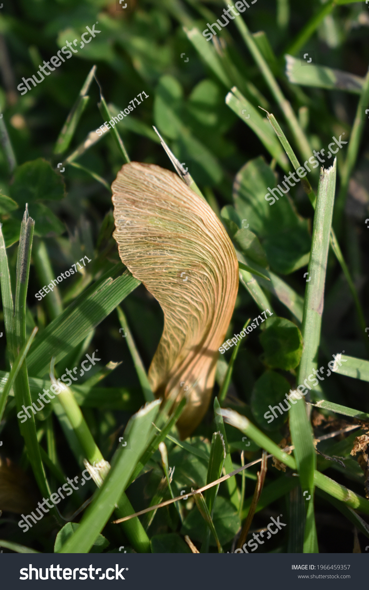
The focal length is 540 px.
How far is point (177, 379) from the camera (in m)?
0.079
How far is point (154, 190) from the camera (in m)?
0.065
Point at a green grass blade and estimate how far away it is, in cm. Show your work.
Location: (313, 347)
Edge pixels: (304, 551), (333, 162)
Apparent span = √((333 - 304)² + (551 - 162)²) = 390 px
Real span ≈ 5.5 cm
Depth = focal length × real span / apparent span = 540 × 5.5 / 390 = 7.6 cm
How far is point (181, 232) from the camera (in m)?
0.067
